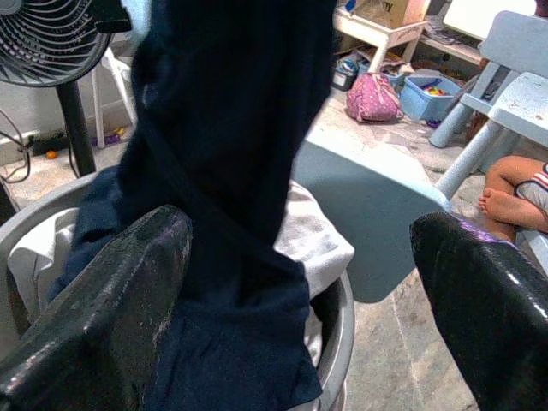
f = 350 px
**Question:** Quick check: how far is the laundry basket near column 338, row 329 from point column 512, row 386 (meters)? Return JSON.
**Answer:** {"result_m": 0.262}

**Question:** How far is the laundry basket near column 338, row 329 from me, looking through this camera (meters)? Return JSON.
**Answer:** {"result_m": 0.311}

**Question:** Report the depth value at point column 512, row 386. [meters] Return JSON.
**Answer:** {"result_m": 0.063}

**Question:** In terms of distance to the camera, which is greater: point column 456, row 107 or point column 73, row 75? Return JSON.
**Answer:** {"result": "point column 456, row 107"}

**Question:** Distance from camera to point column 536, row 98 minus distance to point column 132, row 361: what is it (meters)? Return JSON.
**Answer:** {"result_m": 1.143}

